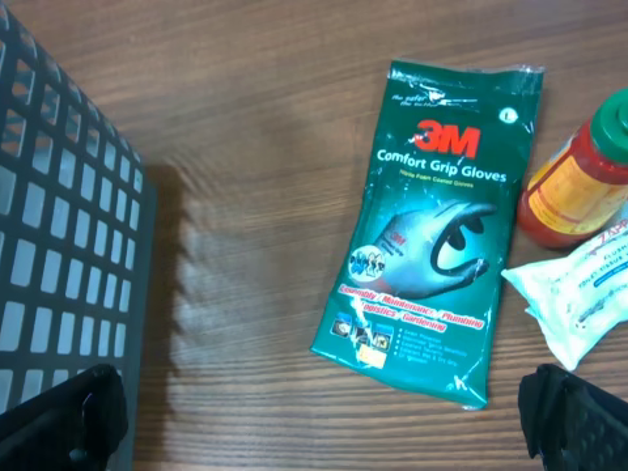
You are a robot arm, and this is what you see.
[request] Which of the image's two halves, left or right, should you print if you want the bottle located at (580, 189) in the print?
[reply] Right.
[request] In a left-right mirrored copy of this photo, which side shows the white packet located at (592, 289), left or right?
[reply] Left.
[request] When a scanner sweeps this picture from top to bottom, does it reach the white packet located at (592, 289) later than the bottle located at (580, 189)?
[reply] Yes.
[request] When adding a border on one side to centre the bottle located at (580, 189), which side is left without a border, right or left?
[reply] Left.
